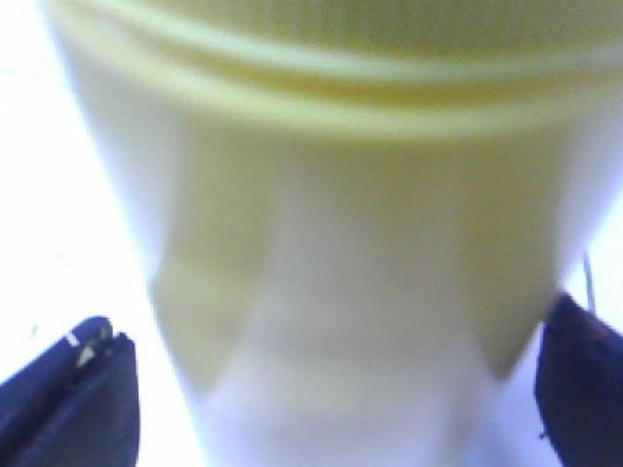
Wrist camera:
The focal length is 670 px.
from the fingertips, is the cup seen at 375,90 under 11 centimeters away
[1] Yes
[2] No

[1] Yes

